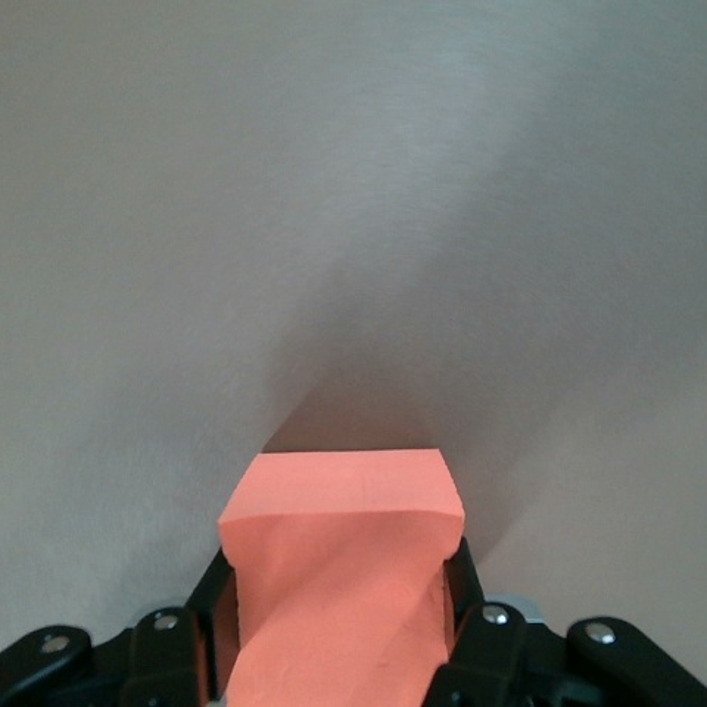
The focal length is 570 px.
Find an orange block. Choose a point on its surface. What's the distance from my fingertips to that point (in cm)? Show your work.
Where the fingertips would meet: at (344, 563), depth ≈ 16.4 cm
Orange block: at (338, 538), depth ≈ 13.6 cm
Ahead = object depth - fingertip depth = 13.6 - 16.4 = -2.8 cm
Right of the fingertips ≈ 0.0 cm
Down from the fingertips ≈ -1.6 cm
Straight-line distance = √(ahead² + right² + down²) = √((-2.8)² + 0.0² + (-1.6)²) = 3.2 cm
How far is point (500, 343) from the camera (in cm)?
19.5
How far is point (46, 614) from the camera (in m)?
0.201
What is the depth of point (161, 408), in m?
0.194
